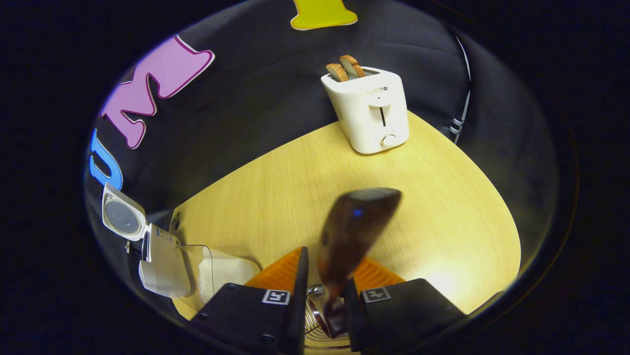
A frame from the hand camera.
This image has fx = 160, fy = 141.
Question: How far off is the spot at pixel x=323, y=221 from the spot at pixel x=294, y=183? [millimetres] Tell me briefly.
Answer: Roughly 126mm in a straight line.

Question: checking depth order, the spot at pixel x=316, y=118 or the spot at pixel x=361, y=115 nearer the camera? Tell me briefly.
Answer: Should be the spot at pixel x=361, y=115.

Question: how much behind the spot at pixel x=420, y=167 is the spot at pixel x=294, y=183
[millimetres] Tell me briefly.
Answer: by 108mm

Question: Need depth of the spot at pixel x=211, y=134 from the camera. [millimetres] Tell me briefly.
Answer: About 336mm.

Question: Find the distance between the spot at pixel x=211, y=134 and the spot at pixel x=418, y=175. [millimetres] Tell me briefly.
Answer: Just about 478mm.

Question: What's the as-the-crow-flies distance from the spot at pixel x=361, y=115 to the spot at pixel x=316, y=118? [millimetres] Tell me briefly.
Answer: About 216mm, straight-line.

